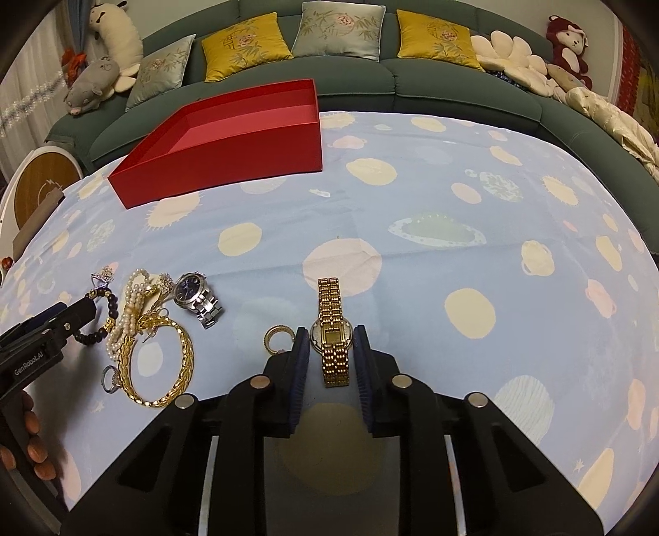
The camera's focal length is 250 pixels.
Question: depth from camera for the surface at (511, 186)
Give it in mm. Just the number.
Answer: 210

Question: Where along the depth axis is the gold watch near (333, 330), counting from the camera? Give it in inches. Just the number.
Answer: 5.0

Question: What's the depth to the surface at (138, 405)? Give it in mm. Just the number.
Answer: 103

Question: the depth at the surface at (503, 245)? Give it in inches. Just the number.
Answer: 6.3

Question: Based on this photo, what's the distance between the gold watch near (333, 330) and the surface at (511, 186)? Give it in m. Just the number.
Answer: 0.241

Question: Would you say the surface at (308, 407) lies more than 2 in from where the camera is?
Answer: yes

